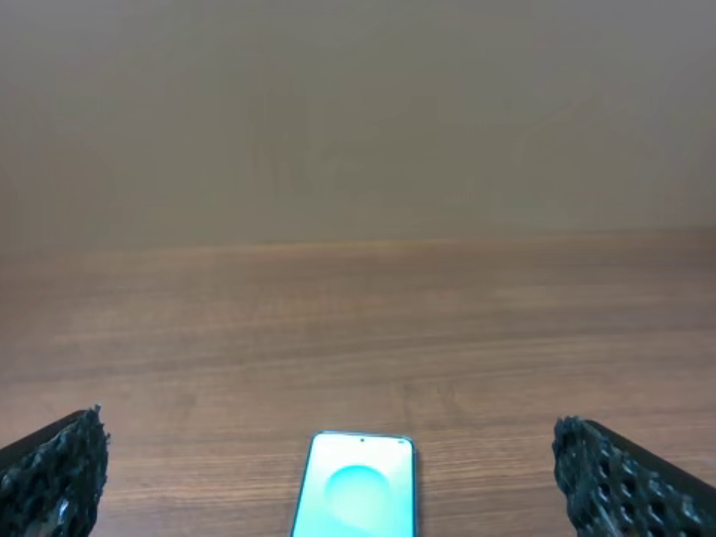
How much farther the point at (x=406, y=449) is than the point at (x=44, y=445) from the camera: 24 cm.
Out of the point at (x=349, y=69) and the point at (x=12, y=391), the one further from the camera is the point at (x=349, y=69).
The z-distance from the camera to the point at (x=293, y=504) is 29 cm.
